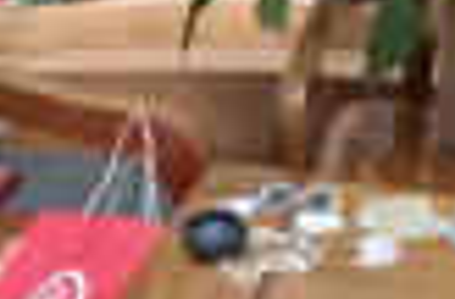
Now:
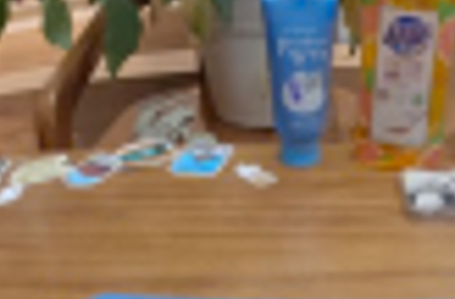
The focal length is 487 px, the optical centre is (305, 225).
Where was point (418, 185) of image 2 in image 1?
out of view
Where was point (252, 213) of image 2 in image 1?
out of view
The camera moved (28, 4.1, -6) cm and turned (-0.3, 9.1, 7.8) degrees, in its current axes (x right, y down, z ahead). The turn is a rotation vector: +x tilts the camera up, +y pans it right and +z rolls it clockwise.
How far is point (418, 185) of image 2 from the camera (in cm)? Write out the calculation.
Same point in image 1: out of view, so can't triangulate
Estimated depth: about 39.3 cm
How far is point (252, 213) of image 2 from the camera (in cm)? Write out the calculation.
Same point in image 1: out of view, so can't triangulate
Estimated depth: about 37.6 cm
